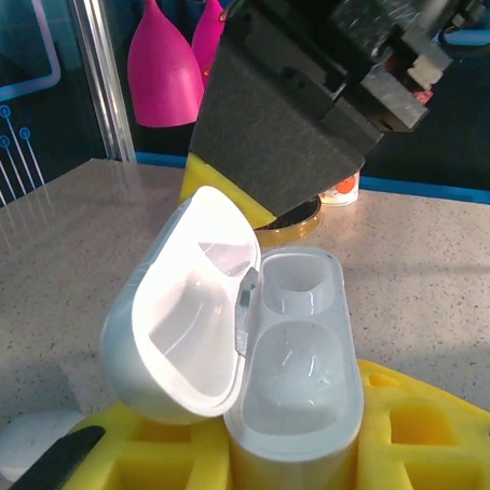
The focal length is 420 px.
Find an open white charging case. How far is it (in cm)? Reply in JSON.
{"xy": [291, 375], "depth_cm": 6.4}
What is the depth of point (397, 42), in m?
0.119
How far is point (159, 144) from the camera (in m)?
0.804
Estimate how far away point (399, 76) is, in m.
0.127
